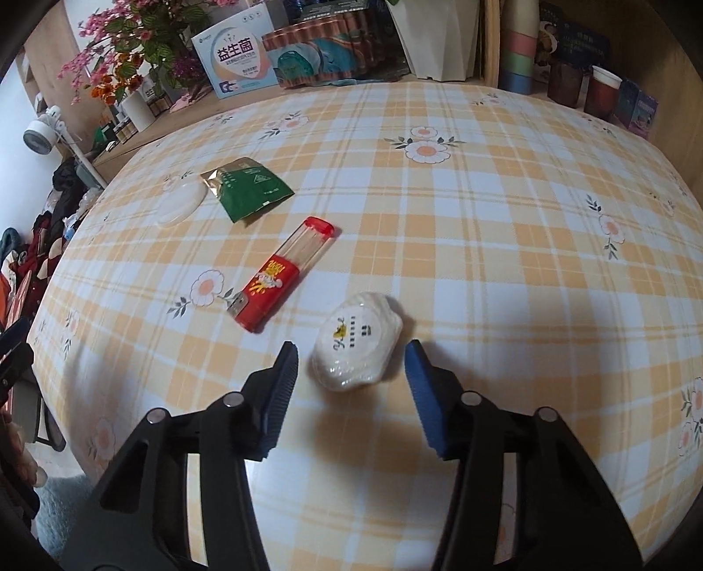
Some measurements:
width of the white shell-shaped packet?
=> 37 millimeters
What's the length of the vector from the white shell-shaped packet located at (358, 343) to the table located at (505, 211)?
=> 137 millimeters
